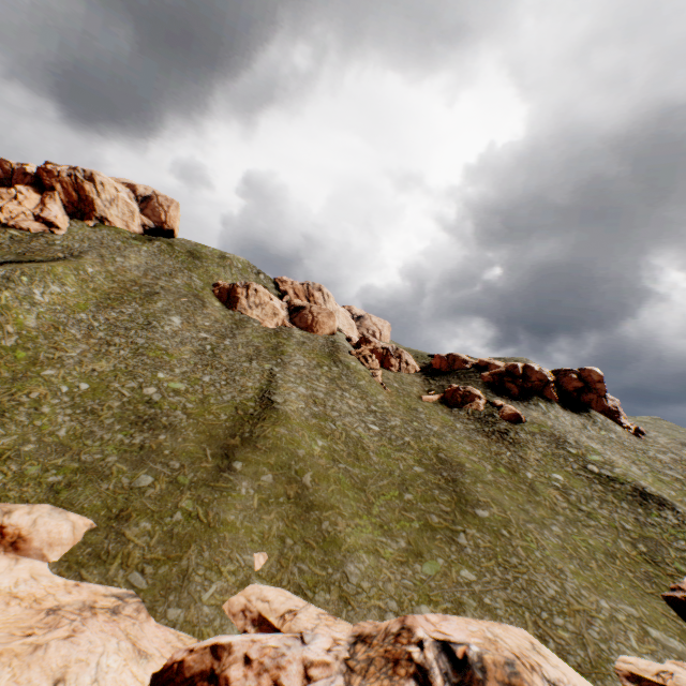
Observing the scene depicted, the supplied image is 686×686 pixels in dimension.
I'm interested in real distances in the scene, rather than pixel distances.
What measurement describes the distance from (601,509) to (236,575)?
113 ft

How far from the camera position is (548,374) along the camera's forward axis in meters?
57.9

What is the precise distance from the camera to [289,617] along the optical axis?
17594mm

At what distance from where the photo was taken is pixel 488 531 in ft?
89.0

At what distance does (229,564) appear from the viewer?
65.9 feet

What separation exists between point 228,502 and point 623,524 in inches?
1400

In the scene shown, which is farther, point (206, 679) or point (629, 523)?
point (629, 523)

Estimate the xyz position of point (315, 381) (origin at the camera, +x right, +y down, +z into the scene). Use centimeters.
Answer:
(-372, 518, 4666)

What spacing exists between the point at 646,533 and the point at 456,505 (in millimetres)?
18370

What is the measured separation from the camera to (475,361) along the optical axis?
65.0 m

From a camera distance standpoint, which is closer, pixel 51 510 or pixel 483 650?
pixel 483 650

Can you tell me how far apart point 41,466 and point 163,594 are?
14.2 meters

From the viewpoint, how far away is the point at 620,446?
1884 inches

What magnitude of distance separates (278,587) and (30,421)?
2404cm

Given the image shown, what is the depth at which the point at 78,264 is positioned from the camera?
51.7m

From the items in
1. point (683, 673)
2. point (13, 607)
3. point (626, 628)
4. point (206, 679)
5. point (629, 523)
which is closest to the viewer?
point (206, 679)

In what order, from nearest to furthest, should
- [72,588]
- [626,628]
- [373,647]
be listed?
[373,647] < [72,588] < [626,628]

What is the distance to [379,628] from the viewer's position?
1408 centimetres

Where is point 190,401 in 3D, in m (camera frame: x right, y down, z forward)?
(-15.86, 6.07, 35.62)

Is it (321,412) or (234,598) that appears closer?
(234,598)

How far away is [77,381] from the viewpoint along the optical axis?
1325 inches

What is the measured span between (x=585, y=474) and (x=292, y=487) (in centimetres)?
3362

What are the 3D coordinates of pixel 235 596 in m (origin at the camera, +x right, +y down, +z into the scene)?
(-5.81, 13.66, 18.48)
